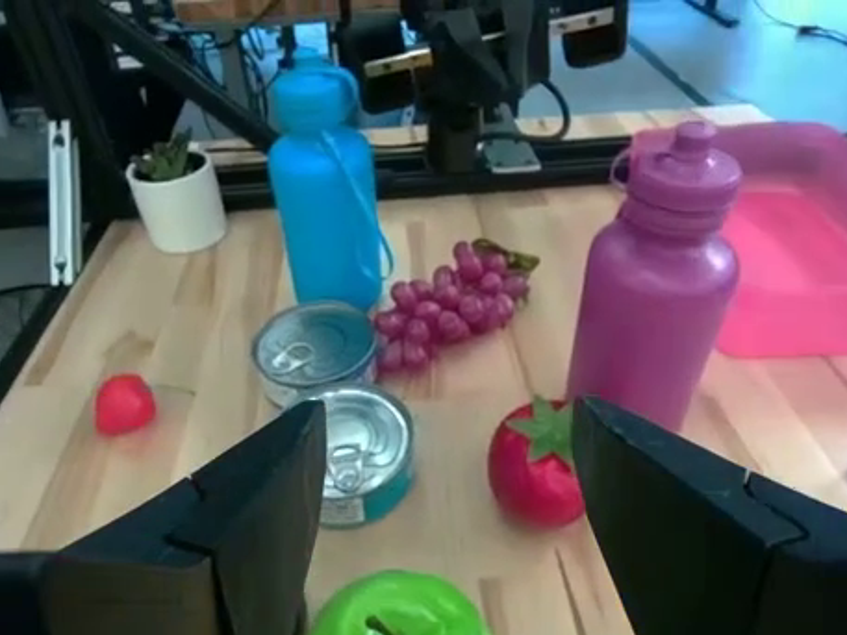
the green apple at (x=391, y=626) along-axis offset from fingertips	3.1 inches.
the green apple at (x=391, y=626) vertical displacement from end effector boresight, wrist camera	Down by 5.2 inches.
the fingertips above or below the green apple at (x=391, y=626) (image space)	Above.
